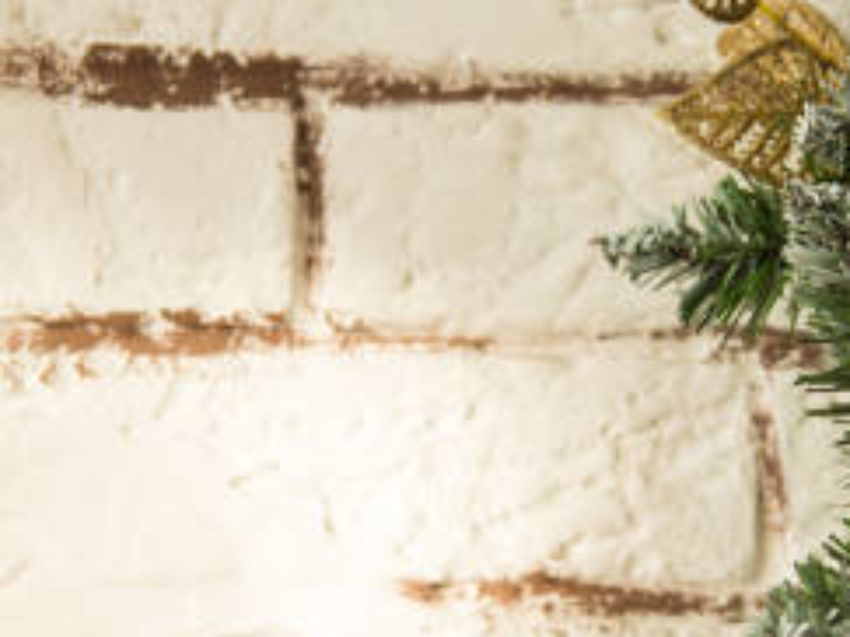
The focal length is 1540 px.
For a two-finger grasp, how wide is the green pine branch at (715, 257)? 4.6 cm.
